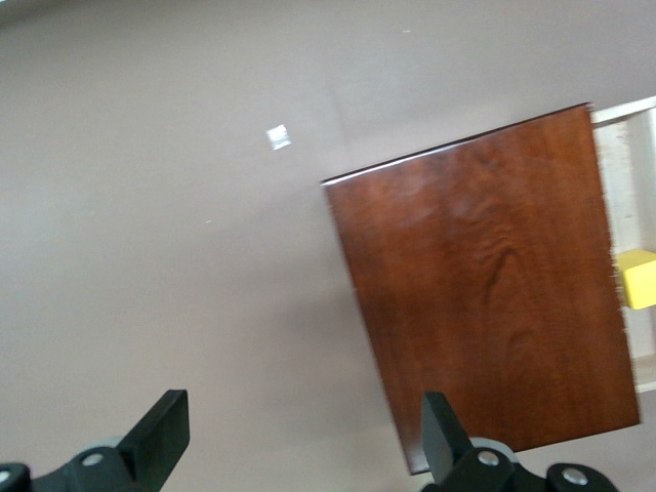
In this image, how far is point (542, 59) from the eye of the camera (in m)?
0.541

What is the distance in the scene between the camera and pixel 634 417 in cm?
41.7

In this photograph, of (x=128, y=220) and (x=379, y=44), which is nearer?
(x=379, y=44)

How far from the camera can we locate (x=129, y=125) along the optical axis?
0.583 meters

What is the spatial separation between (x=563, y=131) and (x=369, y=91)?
0.279 meters

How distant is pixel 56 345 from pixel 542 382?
72.8cm

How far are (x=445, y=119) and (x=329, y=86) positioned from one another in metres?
0.171

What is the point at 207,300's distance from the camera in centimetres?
63.4

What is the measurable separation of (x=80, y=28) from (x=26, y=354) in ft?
1.737

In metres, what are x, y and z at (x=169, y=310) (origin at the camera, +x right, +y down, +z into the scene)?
(-0.261, 0.096, 0.641)

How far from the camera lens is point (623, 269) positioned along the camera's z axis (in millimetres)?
430

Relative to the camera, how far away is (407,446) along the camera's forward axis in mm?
436

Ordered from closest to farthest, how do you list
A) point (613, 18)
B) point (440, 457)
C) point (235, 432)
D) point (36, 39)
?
1. point (440, 457)
2. point (613, 18)
3. point (36, 39)
4. point (235, 432)

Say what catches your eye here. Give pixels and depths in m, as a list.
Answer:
- block (638, 280): 0.424 m
- box (486, 278): 0.392 m

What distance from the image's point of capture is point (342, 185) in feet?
1.247

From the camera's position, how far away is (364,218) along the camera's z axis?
0.386 metres

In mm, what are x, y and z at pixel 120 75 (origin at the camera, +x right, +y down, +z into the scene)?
(-305, -253, 570)

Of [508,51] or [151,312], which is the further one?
[151,312]
